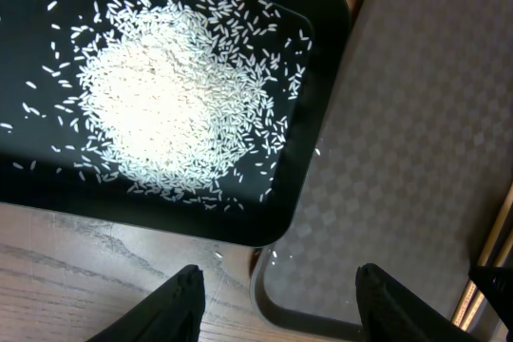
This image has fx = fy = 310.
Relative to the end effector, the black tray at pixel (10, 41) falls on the left.
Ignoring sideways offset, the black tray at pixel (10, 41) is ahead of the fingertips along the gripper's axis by 0.137 m.
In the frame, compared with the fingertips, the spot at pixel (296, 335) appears lower.
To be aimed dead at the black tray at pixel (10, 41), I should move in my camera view up.
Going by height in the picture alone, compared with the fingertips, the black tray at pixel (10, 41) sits higher.
